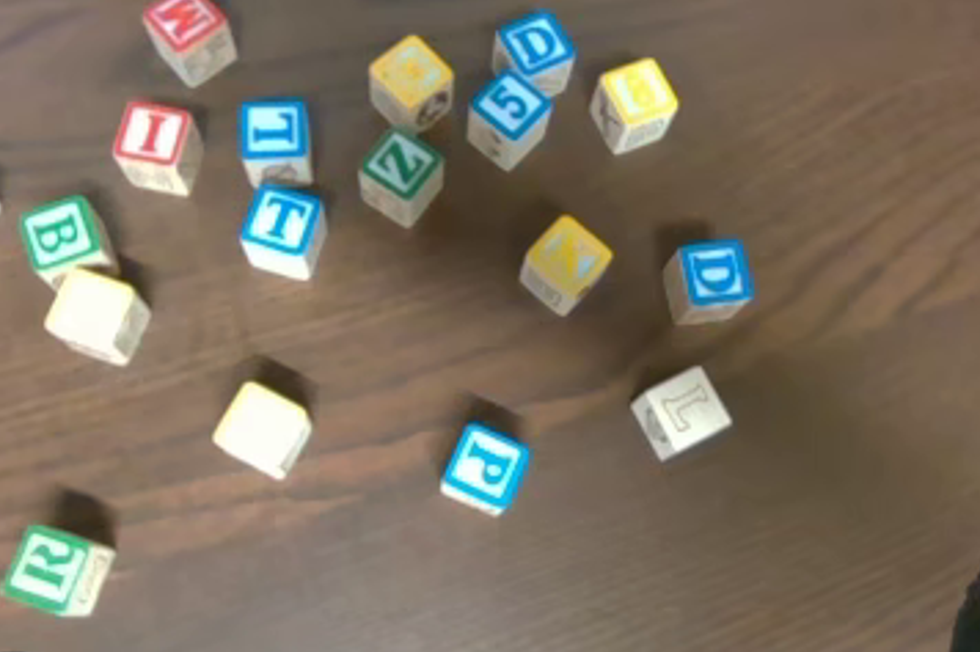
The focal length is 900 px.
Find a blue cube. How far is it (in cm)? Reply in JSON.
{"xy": [483, 466], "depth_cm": 38.8}
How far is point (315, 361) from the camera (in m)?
0.42
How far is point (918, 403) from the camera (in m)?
0.45
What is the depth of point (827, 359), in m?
0.45
